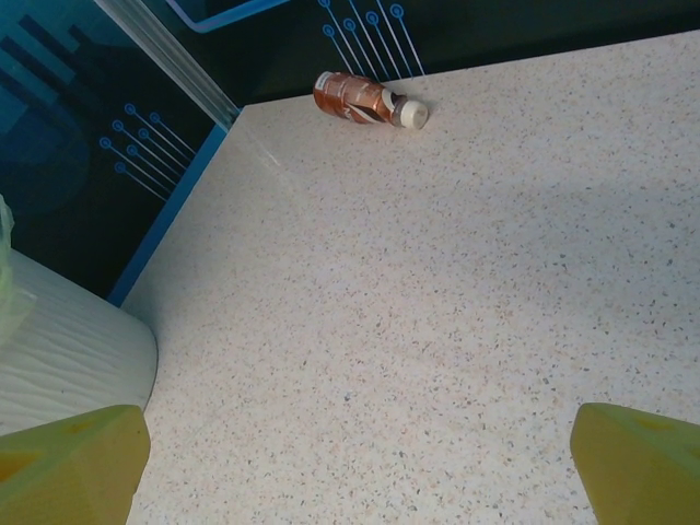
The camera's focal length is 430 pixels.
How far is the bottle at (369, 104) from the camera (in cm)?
50.2
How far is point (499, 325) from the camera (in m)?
0.35
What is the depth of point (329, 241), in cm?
49.9
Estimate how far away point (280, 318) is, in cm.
47.6
